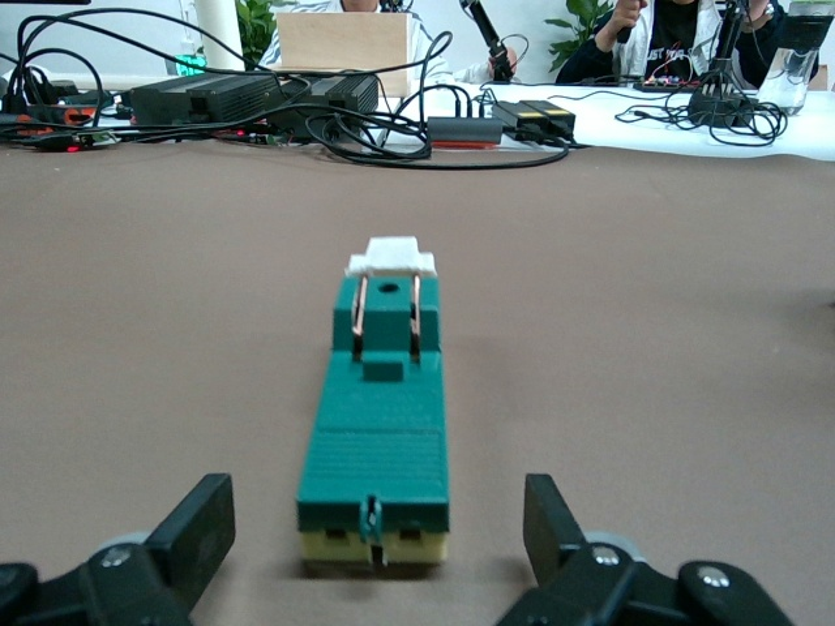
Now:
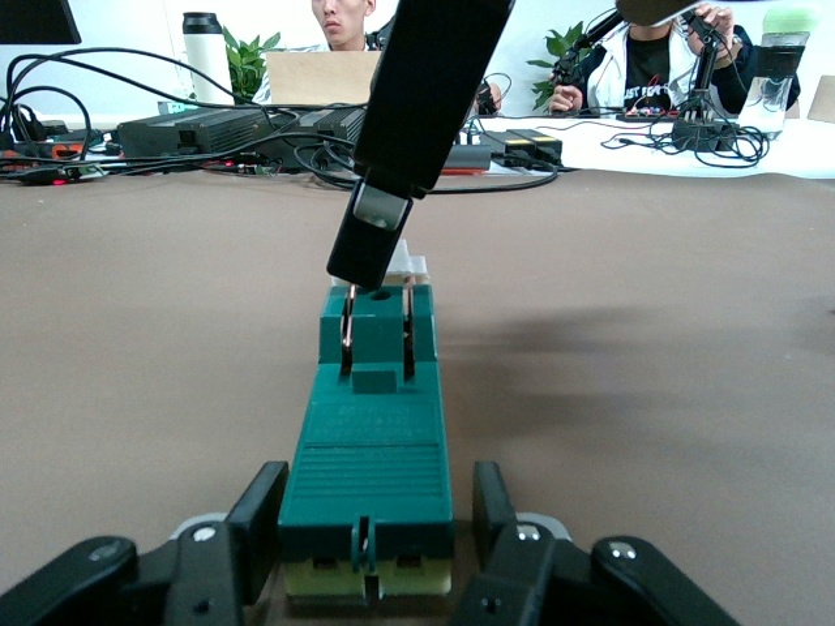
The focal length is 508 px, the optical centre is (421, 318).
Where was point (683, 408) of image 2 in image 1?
[671, 399]
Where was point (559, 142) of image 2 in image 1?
[572, 116]
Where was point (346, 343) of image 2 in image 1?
[357, 332]
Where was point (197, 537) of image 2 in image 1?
on the gripper
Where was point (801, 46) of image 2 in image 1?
[830, 16]
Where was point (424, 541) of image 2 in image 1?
[426, 520]
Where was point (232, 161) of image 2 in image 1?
[244, 130]
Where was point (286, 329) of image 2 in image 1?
[299, 309]
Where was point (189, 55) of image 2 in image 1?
[199, 14]
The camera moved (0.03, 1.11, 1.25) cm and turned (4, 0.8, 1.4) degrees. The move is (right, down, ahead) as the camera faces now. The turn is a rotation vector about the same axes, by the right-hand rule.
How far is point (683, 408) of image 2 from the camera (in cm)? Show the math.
Match in image 1: (671, 399)
Lens distortion: small
With the camera's turn undone = (671, 399) rotated by (-4, -0.8, -1.4) degrees = (668, 429)
Disparity in y = 429 - 408 = 21 px
Pixels from centre = 429 - 318 = 111 px
Depth = (focal length · move down - pixels from centre · move ahead) / disparity = (508 · 1.11 - 111 · 1.25) / 21 = (563.88 - 138.75) / 21 = 425.13 / 21 = 20.2 cm
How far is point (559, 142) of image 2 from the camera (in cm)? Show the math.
Match in image 1: (572, 116)
Lens distortion: small
With the camera's turn undone = (572, 116) rotated by (-4, -0.8, -1.4) degrees = (556, 153)
Disparity in y = 153 - 142 = 11 px
Pixels from centre = 153 - 318 = -165 px
Depth = (focal length · move down - pixels from centre · move ahead) / disparity = (508 · 1.11 - (-165) · 1.25) / 11 = (563.88 - (-206.25)) / 11 = 770.13 / 11 = 70.0 cm
